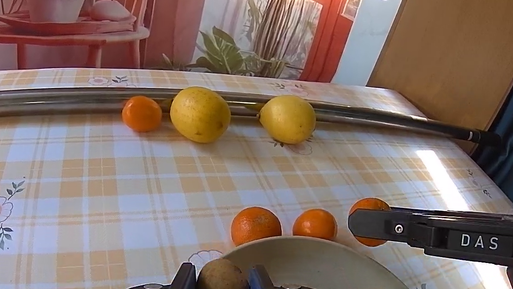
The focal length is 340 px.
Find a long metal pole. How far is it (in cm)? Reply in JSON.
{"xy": [27, 101], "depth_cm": 31.0}
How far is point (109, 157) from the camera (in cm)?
30.2
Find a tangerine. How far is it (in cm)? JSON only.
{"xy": [141, 113], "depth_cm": 32.6}
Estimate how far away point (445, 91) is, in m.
0.619
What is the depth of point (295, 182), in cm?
33.5
